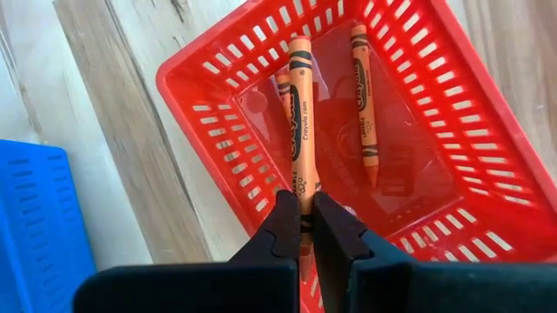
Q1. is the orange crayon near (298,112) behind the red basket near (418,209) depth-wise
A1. no

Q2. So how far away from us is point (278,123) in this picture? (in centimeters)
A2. 17.1 cm

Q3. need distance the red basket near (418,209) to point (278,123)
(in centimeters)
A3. 9.7 cm

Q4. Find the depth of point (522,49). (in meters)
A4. 0.150 m

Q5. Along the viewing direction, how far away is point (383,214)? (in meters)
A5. 0.169 m

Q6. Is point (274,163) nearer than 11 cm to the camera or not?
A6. no

